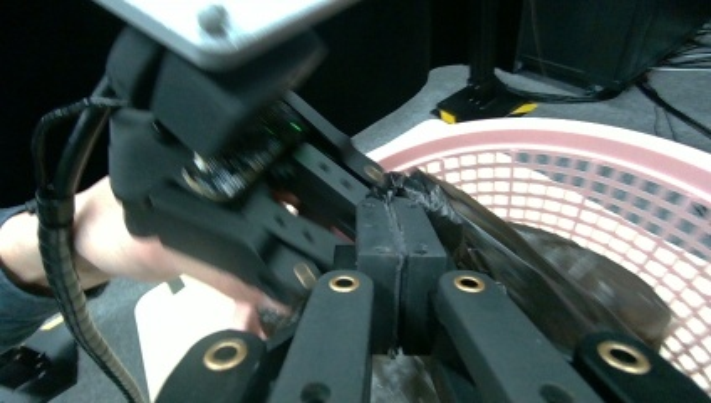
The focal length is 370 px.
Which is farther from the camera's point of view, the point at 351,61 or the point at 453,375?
the point at 351,61

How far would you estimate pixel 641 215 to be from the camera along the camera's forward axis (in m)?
0.218

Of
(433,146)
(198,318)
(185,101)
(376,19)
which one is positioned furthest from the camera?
(376,19)

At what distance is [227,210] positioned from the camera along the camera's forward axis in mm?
118

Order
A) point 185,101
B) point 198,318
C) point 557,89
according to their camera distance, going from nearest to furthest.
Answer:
1. point 185,101
2. point 198,318
3. point 557,89

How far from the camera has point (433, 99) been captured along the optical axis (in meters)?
1.759

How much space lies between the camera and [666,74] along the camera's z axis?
1584 millimetres

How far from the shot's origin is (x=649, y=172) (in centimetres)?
20.4

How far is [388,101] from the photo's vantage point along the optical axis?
1.666 meters

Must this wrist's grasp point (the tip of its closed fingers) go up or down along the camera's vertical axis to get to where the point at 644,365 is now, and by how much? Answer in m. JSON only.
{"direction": "down", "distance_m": 0.017}

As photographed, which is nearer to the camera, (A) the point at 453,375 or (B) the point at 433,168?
(A) the point at 453,375

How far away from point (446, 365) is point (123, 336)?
1.397m

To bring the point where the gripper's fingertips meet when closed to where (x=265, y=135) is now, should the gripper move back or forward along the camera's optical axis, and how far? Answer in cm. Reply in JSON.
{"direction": "forward", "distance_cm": 2.3}

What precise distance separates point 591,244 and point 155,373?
510 millimetres

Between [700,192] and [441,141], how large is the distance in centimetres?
13.9

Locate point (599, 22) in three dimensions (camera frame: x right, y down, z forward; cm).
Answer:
(93.4, -68.1, 138.1)

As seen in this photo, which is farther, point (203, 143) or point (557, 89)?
point (557, 89)

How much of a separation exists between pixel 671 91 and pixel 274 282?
6.546 ft

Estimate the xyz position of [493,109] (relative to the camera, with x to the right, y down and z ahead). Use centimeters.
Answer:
(64.0, -41.9, 167.4)

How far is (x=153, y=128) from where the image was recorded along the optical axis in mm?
112

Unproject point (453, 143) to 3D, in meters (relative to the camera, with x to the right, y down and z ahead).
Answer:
(0.067, -0.039, 0.249)

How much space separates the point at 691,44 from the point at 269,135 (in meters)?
2.281

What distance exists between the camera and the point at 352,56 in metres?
1.411

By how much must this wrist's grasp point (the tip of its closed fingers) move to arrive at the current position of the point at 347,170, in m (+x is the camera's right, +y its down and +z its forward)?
(-0.012, -0.019, 0.038)

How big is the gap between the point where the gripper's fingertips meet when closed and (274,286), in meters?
0.040

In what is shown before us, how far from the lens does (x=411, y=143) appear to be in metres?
0.250

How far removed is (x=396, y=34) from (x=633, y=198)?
1439 millimetres
